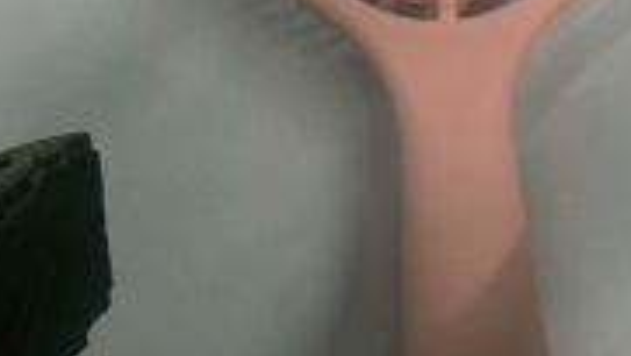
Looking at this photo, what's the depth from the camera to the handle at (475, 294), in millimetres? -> 120 millimetres.
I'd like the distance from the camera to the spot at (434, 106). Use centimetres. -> 12.6 centimetres.
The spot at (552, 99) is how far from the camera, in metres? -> 0.151 metres.
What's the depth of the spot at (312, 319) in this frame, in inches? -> 6.0 inches.
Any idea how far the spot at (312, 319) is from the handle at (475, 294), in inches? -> 1.7 inches.
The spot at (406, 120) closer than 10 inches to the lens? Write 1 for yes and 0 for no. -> 1
